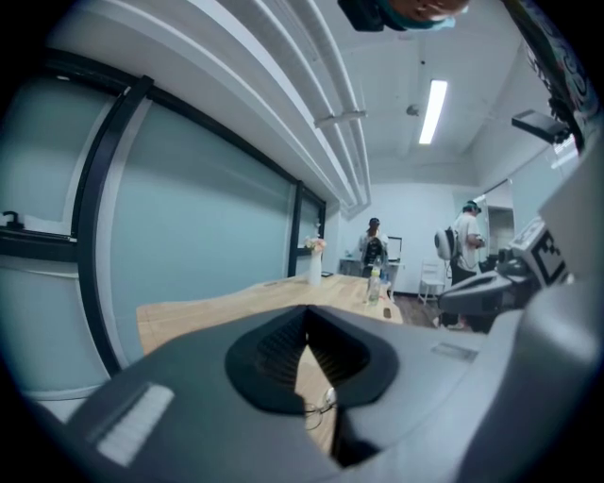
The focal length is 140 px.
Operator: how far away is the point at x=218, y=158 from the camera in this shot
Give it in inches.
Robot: Its depth is about 32.5 in.
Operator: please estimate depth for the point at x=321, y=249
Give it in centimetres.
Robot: 94.8 cm.
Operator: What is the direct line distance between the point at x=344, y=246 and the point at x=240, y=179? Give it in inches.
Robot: Estimated: 103.1 in.
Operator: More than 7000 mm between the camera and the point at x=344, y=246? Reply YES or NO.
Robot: NO.
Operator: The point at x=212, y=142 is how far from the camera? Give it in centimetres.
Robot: Approximately 76.5 cm.
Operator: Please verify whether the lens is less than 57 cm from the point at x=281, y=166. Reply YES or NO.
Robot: NO.
